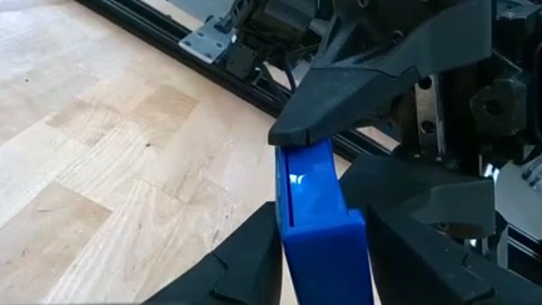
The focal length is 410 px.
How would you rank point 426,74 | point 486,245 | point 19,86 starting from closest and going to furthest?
1. point 426,74
2. point 486,245
3. point 19,86

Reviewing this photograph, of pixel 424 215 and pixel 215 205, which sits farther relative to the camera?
pixel 215 205

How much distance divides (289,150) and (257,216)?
2.5 centimetres

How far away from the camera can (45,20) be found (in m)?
0.449

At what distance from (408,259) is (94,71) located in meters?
0.418

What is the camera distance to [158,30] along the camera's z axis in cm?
53.7

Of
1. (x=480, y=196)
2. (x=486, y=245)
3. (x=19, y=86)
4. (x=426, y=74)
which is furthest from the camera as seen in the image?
(x=19, y=86)

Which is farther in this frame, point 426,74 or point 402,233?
point 426,74

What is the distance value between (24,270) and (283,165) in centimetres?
21.2

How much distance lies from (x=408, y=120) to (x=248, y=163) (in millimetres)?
277

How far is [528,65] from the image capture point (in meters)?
0.148

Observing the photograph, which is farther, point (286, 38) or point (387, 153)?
point (387, 153)

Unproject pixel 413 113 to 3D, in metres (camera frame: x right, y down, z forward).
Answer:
(0.062, -0.017, 0.175)

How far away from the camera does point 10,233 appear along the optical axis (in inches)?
10.04

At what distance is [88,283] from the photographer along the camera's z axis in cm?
25.6

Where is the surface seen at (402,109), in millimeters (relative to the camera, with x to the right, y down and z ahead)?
(59, -19, 179)

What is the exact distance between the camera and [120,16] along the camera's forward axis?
1.714ft

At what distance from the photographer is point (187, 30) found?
584 millimetres

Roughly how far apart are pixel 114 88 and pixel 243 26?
184 millimetres

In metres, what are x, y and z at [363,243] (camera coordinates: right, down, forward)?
(0.019, 0.018, 0.081)

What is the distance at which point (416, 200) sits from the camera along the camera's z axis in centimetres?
14.2

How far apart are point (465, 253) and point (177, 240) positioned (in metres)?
0.269

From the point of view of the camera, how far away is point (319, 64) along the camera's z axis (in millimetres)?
134
